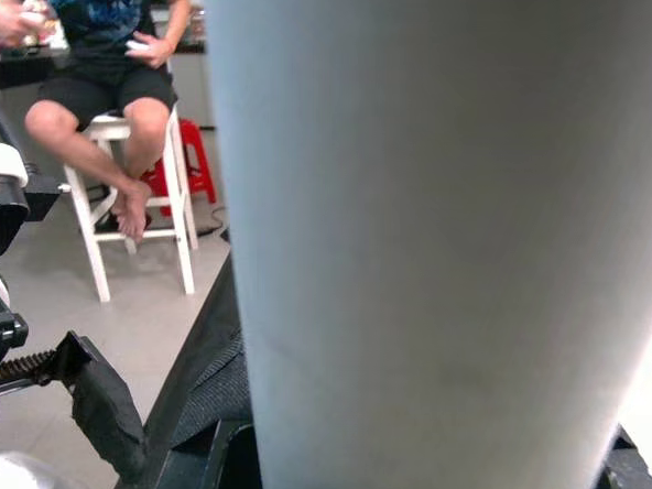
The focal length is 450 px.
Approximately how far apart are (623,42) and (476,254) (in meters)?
0.023

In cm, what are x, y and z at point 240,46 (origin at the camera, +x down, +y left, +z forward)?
(-2.1, 0.9, 4.6)

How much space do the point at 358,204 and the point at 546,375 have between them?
30 millimetres

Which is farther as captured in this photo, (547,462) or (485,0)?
(547,462)

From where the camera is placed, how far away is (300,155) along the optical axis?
46 mm

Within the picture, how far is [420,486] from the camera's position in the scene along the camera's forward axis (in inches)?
2.38

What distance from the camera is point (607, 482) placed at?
6.1 cm

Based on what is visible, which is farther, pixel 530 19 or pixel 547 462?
pixel 547 462

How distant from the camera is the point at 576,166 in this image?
0.041 meters

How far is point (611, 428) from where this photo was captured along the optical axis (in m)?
0.059

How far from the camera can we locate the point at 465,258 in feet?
0.145

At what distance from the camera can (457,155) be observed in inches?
1.60

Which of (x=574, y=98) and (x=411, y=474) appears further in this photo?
(x=411, y=474)

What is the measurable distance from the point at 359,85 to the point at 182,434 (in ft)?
0.190

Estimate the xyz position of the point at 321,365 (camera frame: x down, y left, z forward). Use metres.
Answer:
(0.015, 0.001, 0.055)

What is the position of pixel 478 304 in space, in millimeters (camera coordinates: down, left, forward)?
(6, -16, 46)

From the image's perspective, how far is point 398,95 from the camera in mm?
40

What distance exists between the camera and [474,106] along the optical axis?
0.039 m

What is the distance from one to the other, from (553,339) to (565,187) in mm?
18
